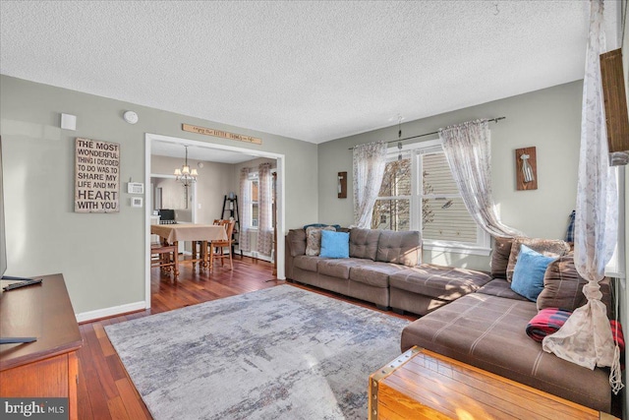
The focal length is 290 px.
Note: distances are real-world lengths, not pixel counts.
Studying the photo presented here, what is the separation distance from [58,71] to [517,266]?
15.0 ft

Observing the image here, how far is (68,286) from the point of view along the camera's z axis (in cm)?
300

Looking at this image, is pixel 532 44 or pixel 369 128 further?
pixel 369 128

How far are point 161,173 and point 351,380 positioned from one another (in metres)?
6.74

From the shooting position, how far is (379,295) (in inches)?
135

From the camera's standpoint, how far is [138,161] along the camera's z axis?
3475 millimetres

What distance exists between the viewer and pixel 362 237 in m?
4.44

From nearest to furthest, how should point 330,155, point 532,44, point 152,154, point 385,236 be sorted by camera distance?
point 532,44, point 385,236, point 330,155, point 152,154

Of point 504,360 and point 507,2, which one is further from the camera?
point 507,2

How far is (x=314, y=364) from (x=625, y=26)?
2585 mm

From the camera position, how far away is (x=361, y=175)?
15.5 ft

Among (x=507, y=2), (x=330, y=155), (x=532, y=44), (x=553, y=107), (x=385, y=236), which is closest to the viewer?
(x=507, y=2)

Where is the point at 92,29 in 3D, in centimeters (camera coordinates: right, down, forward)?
(-158, -129, 204)

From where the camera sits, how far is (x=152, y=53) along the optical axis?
236 centimetres

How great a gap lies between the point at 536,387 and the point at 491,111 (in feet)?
9.97

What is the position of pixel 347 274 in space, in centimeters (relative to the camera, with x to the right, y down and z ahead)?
(43, 85, 376)

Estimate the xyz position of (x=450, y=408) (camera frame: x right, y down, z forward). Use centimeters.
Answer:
(55, 80, 115)

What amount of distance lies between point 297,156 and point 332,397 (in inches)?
161

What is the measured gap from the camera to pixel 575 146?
2848 mm

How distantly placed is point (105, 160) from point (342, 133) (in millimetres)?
3392

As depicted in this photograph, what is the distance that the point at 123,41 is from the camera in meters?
2.20

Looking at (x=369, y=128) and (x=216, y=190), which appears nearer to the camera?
(x=369, y=128)

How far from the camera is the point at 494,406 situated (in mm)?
1167
